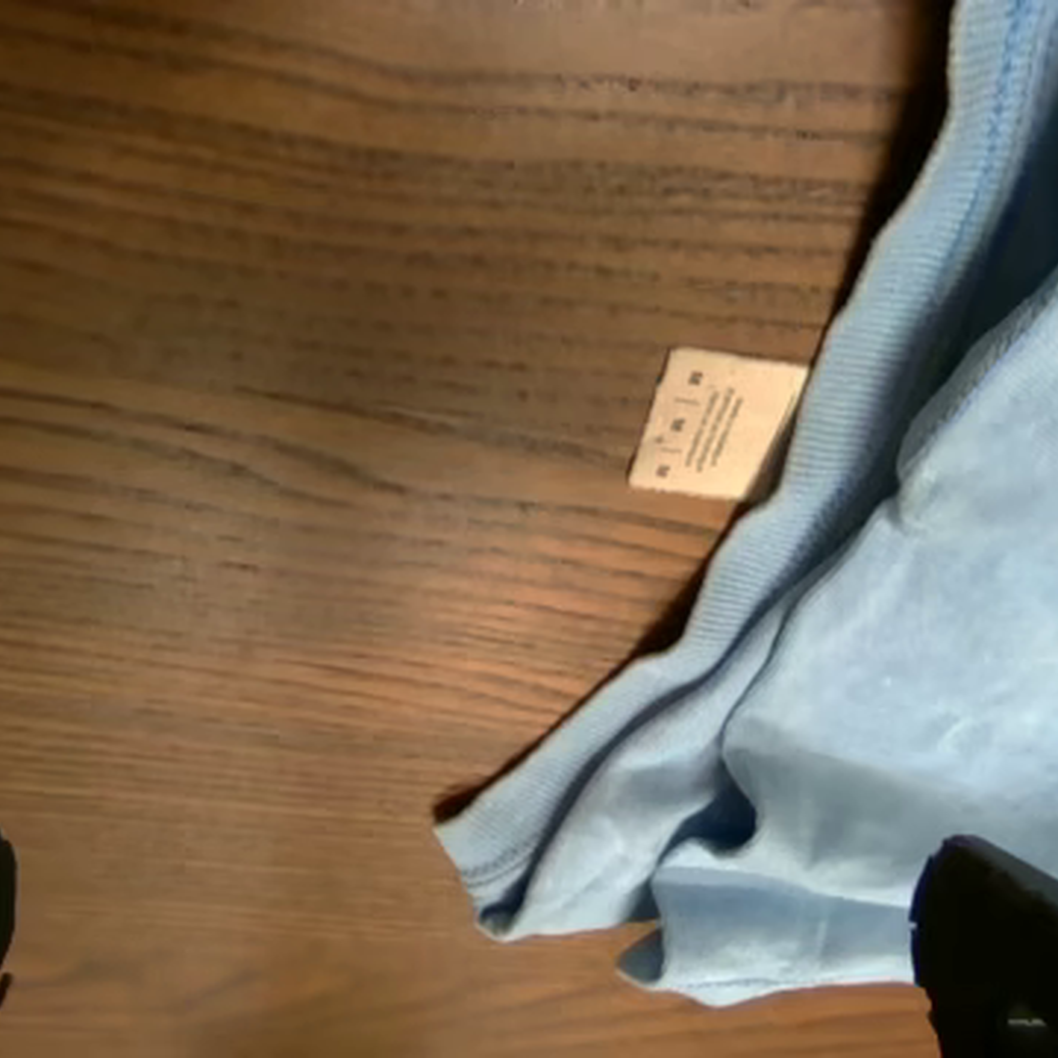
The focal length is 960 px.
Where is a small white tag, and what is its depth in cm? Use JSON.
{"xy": [709, 421], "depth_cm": 16.0}
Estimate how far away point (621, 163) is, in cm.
13.5
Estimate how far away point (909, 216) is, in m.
0.138
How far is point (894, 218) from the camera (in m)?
0.139
